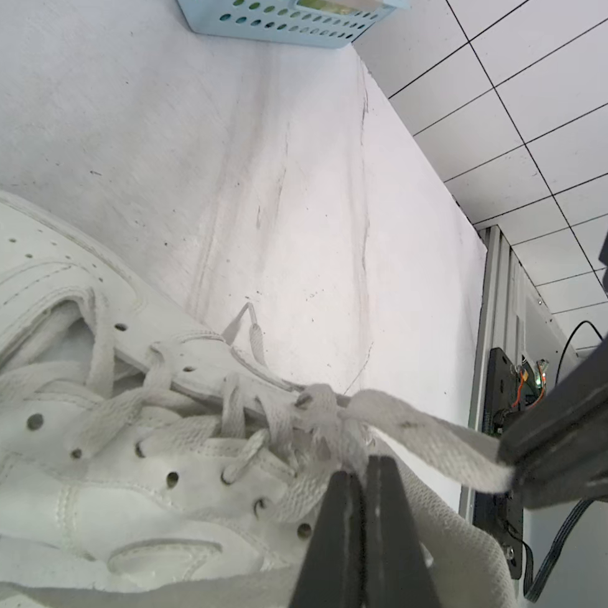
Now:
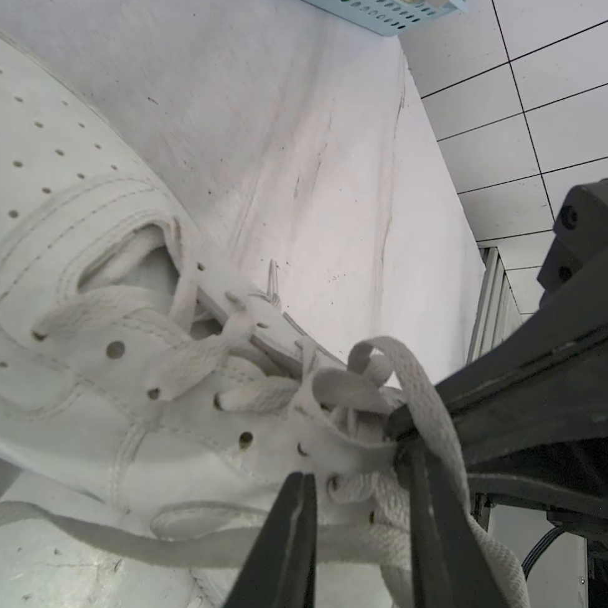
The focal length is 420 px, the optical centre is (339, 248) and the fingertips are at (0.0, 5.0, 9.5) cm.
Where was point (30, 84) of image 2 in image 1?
out of view
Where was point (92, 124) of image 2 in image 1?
[8, 220]
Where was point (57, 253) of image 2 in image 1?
out of view
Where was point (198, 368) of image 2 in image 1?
[111, 424]
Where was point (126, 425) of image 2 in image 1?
[59, 485]
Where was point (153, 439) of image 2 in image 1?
[86, 493]
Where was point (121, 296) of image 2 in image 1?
[29, 374]
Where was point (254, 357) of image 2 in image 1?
[171, 403]
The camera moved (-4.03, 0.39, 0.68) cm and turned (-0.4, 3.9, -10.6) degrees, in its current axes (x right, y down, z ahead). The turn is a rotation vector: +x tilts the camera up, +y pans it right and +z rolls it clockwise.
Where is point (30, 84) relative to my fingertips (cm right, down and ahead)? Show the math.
Match in image 1: out of view, so can't triangulate
Depth ~ 10.9 cm
Right of the camera ~ -8.1 cm
Down from the camera ~ -4.0 cm
From the fingertips = (right, down, depth) - fingertips = (-8.1, -4.0, 10.9) - (0.0, 5.0, 9.5) = (-8.1, -9.0, 1.4) cm
Is that point where the fingertips would close? no
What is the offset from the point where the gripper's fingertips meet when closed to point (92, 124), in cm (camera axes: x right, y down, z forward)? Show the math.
Match in image 1: (8, 220)
Lens distortion: small
With the camera's turn undone = (8, 220) rotated by (0.4, -3.9, 10.6) degrees = (-29, 149)
Disparity in x = -29 - 92 = -121 px
Pixels from centre = -29 - 339 = -368 px
Depth = (focal length * move right - pixels from centre * move ahead) / disparity = (420 * (-4.03) - (-368) * 0.68) / (-121) = (-1692.6 - (-250.24)) / (-121) = -1442.36 / (-121) = 11.9 cm
Right of the camera ~ -7.1 cm
Down from the camera ~ -3.3 cm
From the fingertips = (right, down, depth) - fingertips = (-7.1, -3.3, 11.9) - (0.0, 5.0, 9.5) = (-7.1, -8.3, 2.4) cm
Is that point where the fingertips would close? no
